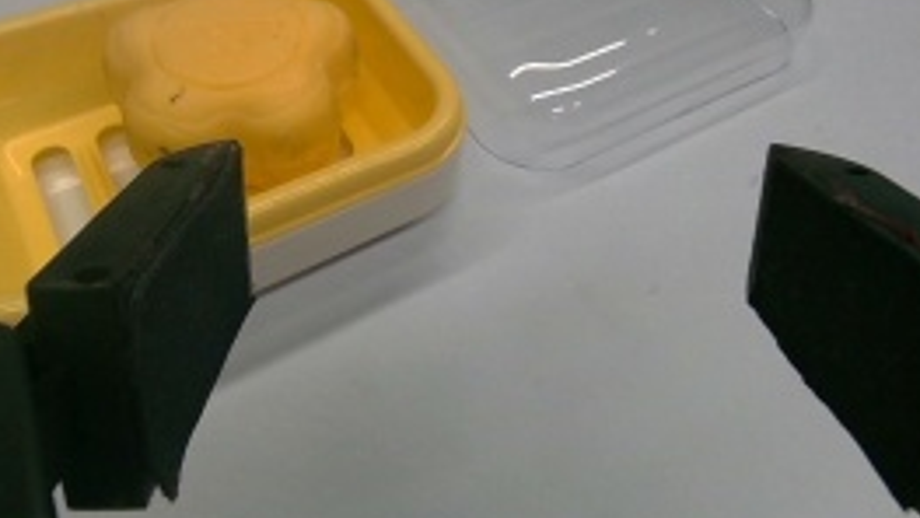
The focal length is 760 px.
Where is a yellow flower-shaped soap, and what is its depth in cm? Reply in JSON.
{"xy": [232, 57], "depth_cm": 18.3}
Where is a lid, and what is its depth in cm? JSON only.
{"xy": [610, 12], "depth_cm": 27.5}
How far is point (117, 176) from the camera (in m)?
0.21
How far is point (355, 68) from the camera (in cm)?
20.2
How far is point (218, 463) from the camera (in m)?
0.17
